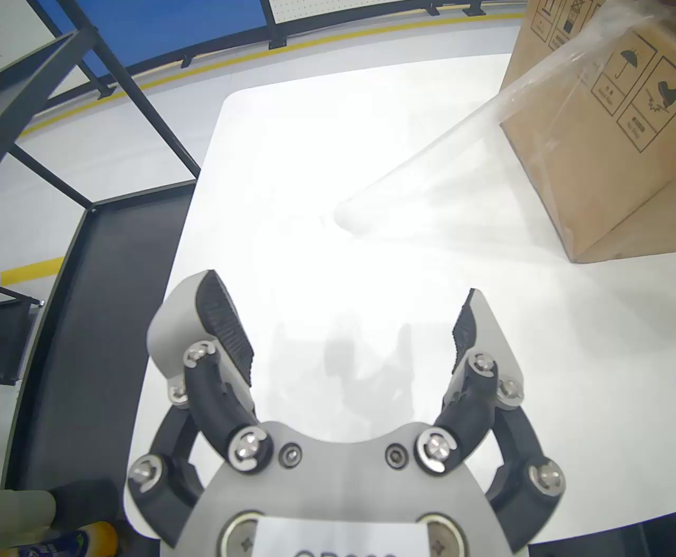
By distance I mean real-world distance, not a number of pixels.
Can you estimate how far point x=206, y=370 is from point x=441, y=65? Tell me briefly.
Roughly 52.7cm.
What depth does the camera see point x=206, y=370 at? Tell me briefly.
Approximately 7.5cm.
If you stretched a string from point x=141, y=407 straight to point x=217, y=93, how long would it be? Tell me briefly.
~209.1cm
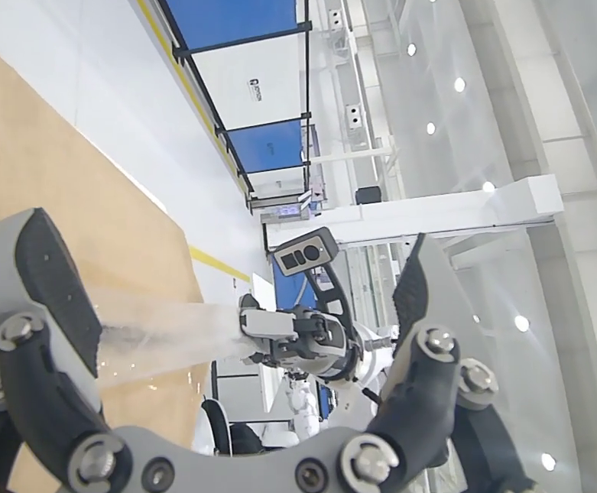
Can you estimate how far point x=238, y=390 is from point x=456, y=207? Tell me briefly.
Roughly 439.8cm.
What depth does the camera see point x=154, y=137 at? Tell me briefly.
Approximately 230.6cm.
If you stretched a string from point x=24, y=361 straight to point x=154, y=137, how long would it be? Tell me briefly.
~253.8cm
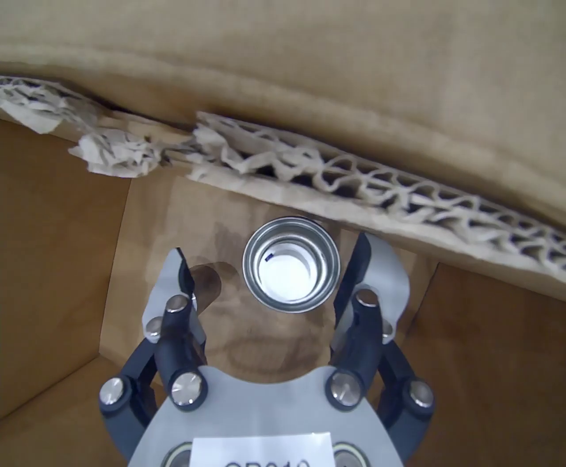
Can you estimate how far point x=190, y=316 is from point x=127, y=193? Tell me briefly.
Roughly 17.4cm.
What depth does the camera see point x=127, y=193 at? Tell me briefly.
Approximately 20.0cm.
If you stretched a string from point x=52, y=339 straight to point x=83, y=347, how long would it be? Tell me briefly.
~4.3cm
